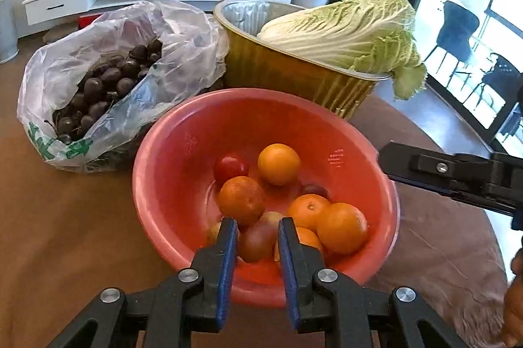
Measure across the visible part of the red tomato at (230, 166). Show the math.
Actual size ≈ 2.8 cm
Endpoints: (214, 174), (244, 161)
Size in the image = sqrt((244 - 214)^2 + (174 - 161)^2) = 33 px
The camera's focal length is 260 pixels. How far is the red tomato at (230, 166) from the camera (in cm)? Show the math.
Distance = focal length * actual size / size in the image = 260 * 2.8 / 33 = 22.1 cm
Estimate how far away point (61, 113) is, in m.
0.217
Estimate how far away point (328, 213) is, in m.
0.163
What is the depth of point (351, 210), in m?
0.161
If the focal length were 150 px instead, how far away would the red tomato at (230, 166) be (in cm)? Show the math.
Distance = focal length * actual size / size in the image = 150 * 2.8 / 33 = 12.7 cm
